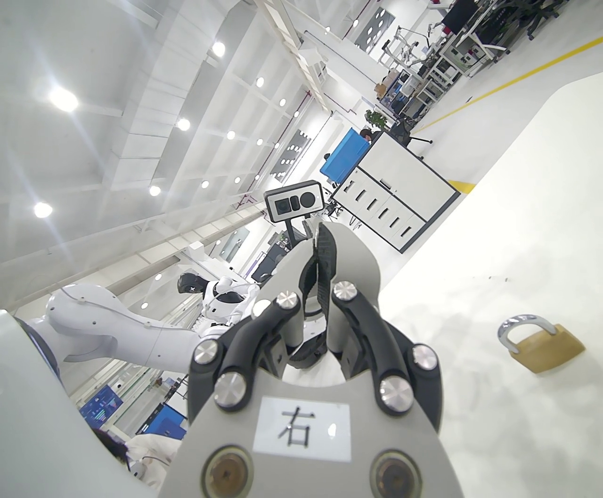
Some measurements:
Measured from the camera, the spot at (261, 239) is 6.44 m away.
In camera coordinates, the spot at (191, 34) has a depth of 2.69 m.
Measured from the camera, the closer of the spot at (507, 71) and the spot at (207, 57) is the spot at (507, 71).
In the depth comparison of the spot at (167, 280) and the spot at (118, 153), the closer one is the spot at (118, 153).
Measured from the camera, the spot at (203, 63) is 3.25 m away.
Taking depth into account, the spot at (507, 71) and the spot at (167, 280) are 7.37 m apart.
